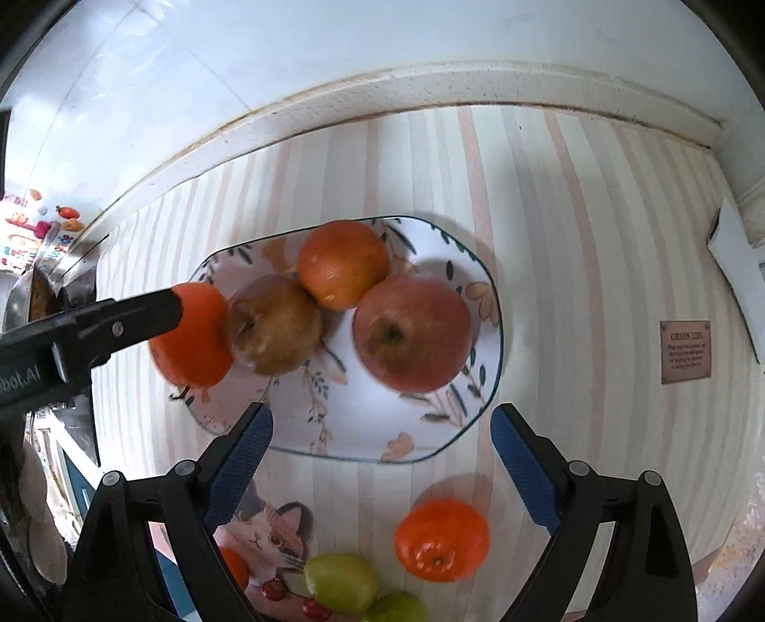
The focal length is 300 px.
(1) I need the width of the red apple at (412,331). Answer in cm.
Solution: 5.8 centimeters
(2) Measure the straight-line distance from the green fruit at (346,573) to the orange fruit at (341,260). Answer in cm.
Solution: 21.4 centimeters
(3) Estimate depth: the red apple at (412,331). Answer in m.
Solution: 0.130 meters
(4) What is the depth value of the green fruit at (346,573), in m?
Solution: 0.158 meters
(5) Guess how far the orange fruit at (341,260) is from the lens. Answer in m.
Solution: 0.152 meters
